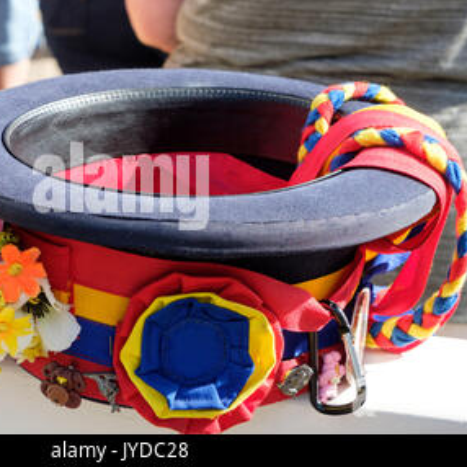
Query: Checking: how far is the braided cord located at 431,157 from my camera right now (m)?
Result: 0.725 m.
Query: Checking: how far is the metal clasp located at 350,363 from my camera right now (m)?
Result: 0.745 m.
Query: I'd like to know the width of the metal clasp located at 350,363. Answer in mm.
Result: 28 mm.
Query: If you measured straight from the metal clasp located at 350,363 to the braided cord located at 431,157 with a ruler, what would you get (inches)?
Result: 4.8 in.
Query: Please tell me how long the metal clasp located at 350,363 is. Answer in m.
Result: 0.061 m.
